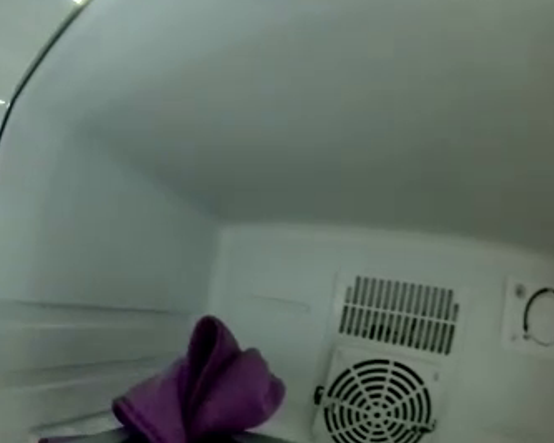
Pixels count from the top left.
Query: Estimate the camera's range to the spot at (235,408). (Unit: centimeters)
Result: 7.8
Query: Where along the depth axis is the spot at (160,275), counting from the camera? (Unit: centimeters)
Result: 18.0
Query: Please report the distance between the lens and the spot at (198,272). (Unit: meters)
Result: 0.226
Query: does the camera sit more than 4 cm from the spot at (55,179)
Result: Yes.
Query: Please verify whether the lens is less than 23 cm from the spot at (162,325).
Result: Yes.
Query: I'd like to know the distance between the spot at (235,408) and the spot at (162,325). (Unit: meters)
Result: 0.130
